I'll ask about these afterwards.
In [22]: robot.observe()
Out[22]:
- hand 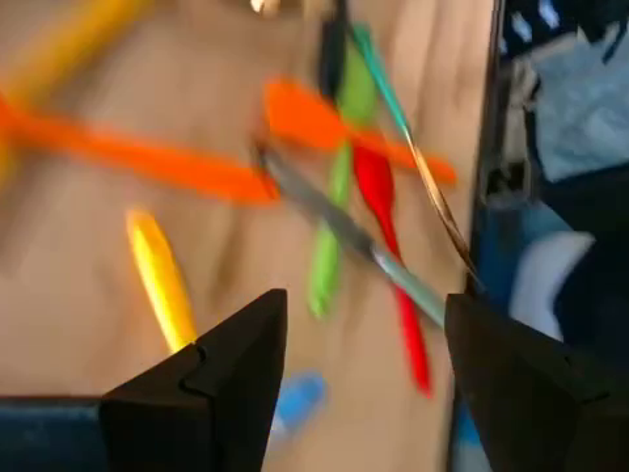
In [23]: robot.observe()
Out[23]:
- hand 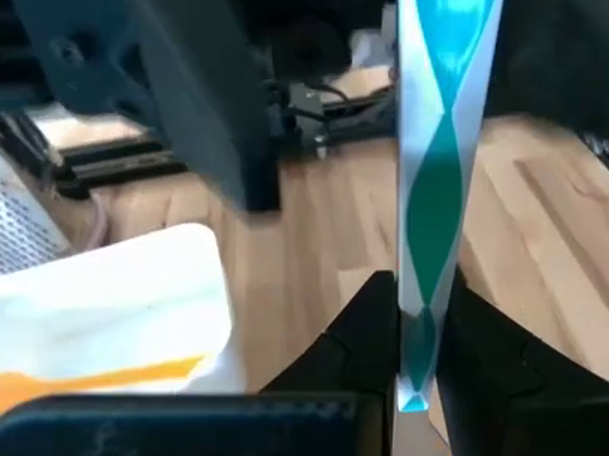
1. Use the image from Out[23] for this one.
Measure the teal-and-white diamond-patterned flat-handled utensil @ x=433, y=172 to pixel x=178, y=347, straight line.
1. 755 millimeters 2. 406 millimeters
2. 406 millimeters
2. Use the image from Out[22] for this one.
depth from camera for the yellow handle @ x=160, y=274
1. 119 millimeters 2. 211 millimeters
2. 211 millimeters
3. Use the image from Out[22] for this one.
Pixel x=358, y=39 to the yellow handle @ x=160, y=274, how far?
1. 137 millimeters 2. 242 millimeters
2. 242 millimeters
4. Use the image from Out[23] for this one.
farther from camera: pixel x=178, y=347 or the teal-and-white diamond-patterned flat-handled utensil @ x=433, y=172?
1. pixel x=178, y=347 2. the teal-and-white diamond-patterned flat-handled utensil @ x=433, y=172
1. pixel x=178, y=347
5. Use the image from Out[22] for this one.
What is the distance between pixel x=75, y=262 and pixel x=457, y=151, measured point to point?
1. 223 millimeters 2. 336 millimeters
2. 336 millimeters
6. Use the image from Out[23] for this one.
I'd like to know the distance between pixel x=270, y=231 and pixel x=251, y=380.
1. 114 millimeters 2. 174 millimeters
2. 174 millimeters
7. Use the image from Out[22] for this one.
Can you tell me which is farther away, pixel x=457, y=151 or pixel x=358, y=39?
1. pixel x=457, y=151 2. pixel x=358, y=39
1. pixel x=457, y=151
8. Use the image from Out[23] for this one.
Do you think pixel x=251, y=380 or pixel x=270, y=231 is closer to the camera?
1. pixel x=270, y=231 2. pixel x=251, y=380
2. pixel x=251, y=380
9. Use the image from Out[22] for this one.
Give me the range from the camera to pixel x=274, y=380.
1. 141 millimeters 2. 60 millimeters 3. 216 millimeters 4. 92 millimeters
4. 92 millimeters
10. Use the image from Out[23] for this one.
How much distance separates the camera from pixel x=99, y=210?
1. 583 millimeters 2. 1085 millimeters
1. 583 millimeters
